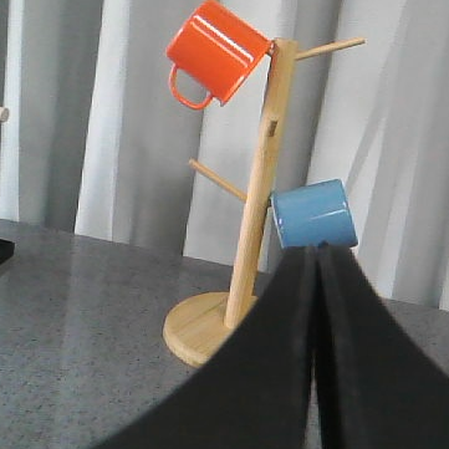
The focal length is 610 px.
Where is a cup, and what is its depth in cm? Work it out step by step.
Pixel: (217, 47)
Opposite edges: (178, 33), (241, 83)
Size in pixels = √((241 − 178)² + (83 − 33)²) = 80 px
Actual size ≈ 6.7 cm
Distance from the camera = focal length × actual size ÷ size in pixels = 610 × 6.7 ÷ 80 = 51.1 cm
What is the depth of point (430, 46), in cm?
66.6
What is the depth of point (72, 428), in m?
0.45
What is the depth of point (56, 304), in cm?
59.7
